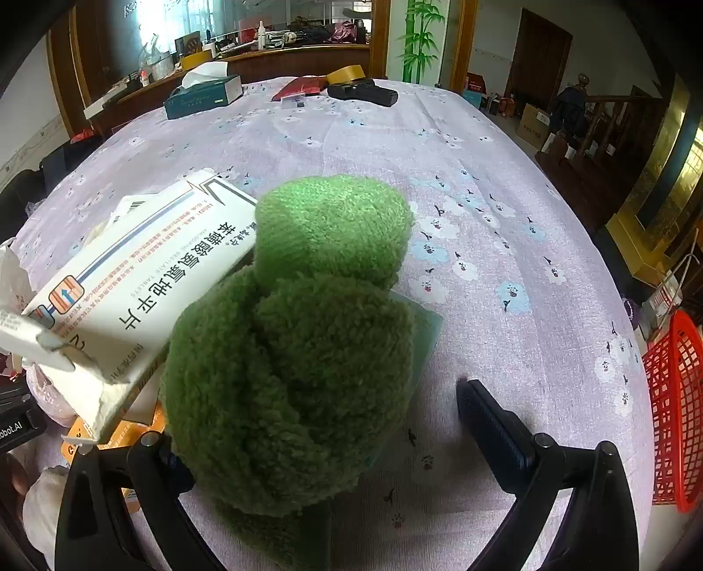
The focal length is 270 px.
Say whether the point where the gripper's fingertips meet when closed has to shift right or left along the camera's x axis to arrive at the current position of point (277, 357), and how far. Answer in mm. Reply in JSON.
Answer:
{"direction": "left", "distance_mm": 17}

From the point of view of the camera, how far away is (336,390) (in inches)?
2.40

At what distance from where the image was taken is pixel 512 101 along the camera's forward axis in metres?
2.588

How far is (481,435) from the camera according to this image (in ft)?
0.273

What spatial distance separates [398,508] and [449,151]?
1.018ft

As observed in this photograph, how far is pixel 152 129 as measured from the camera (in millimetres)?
350

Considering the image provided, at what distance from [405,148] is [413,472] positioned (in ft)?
0.903

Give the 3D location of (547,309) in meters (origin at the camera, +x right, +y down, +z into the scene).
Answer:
(0.126, 0.004, 0.135)

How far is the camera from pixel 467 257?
15.7cm

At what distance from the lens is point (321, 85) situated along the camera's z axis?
0.369 meters

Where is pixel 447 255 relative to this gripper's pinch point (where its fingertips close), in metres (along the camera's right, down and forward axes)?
(0.061, -0.066, 0.028)

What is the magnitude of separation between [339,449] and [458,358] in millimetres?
82

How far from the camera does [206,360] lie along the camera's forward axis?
0.054 meters

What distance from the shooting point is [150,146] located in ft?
0.963

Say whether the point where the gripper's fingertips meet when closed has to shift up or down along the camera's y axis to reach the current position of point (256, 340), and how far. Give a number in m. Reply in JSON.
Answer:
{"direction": "up", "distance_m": 0.028}

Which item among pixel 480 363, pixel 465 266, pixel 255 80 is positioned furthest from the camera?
pixel 255 80

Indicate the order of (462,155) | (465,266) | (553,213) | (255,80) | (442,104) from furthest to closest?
(255,80), (442,104), (462,155), (553,213), (465,266)

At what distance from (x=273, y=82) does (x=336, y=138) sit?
0.411 m

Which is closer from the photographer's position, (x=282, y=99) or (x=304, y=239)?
(x=304, y=239)

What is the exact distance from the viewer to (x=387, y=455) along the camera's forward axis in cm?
9.8

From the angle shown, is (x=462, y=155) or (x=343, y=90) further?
(x=343, y=90)

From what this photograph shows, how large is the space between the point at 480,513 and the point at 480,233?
0.172m

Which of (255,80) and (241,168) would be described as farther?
(255,80)

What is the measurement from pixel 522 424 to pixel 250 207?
133 millimetres

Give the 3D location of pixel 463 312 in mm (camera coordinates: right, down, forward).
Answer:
(63, 5, 136)

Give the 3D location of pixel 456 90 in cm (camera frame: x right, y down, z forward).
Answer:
(34.8, -67.6, 60.2)

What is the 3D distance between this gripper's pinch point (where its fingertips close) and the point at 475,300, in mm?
82
